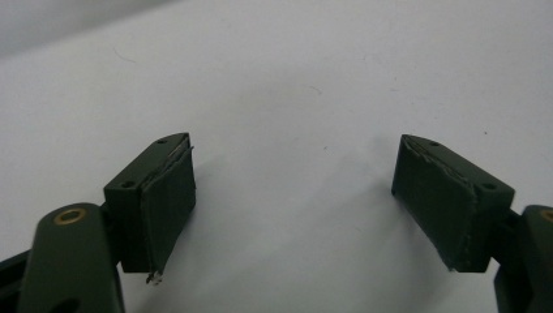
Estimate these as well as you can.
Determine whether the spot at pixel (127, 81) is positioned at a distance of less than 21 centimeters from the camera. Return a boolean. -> true
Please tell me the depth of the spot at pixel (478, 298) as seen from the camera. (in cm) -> Its depth is about 9.1 centimeters.
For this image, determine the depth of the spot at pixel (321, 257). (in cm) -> I'd say 9.6 centimeters.
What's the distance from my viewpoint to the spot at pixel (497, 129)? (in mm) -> The spot at pixel (497, 129) sits about 122 millimeters away.
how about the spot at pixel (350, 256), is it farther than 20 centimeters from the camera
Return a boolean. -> false
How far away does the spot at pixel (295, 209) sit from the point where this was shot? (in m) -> The spot at pixel (295, 209) sits about 0.104 meters away.
